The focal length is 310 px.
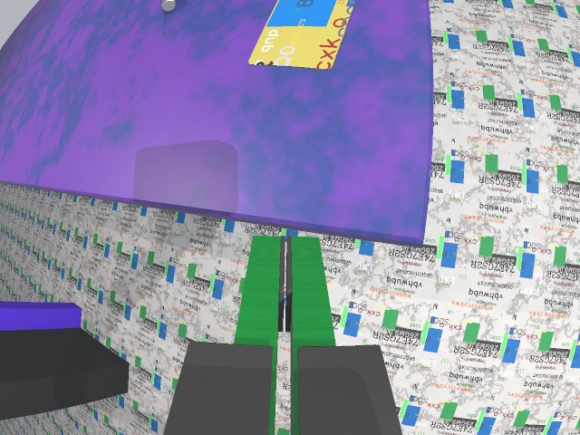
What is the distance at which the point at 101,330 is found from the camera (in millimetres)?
1389

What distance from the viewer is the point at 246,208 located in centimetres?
15.3

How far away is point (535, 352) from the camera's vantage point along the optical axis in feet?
2.201

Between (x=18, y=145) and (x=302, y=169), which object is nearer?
(x=302, y=169)

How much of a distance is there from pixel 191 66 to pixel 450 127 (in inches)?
36.62

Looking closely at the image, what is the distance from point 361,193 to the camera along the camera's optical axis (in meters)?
0.132

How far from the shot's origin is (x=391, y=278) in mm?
896

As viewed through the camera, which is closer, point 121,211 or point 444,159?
point 444,159

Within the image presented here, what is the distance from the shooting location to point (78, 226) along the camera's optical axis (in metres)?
1.618

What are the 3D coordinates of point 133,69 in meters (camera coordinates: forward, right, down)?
(0.224, -0.133, -0.127)

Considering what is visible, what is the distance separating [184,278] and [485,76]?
53.83 inches

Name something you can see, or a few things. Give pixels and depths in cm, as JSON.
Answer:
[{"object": "card", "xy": [303, 33], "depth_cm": 15.8}]

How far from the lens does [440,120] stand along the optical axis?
2.972 ft

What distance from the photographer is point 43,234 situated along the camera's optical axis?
6.078ft

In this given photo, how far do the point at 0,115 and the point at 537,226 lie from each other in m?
1.468

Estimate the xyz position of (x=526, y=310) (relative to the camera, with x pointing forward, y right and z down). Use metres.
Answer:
(0.711, 0.696, 0.271)

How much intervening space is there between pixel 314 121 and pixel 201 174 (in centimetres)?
6.9

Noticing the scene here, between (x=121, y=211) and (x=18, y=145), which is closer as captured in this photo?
(x=18, y=145)
